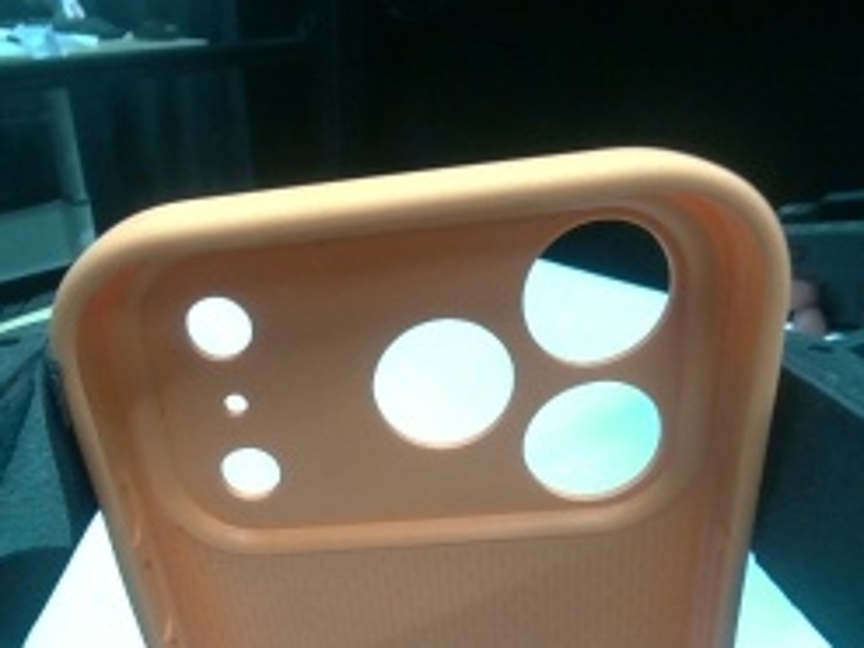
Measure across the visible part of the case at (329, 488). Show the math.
True size ≈ 7.6 cm
Edges: (99, 488), (757, 488)
Size in pixels = 757 − 99 = 658 px
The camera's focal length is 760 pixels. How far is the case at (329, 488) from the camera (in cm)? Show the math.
Depth = focal length × true size ÷ size in pixels = 760 × 7.6 ÷ 658 = 8.8 cm
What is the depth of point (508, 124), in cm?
135.2
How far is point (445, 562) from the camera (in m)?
0.10
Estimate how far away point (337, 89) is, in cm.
145.9
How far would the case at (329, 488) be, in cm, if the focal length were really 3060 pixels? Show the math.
Depth = focal length × true size ÷ size in pixels = 3060 × 7.6 ÷ 658 = 35.3 cm
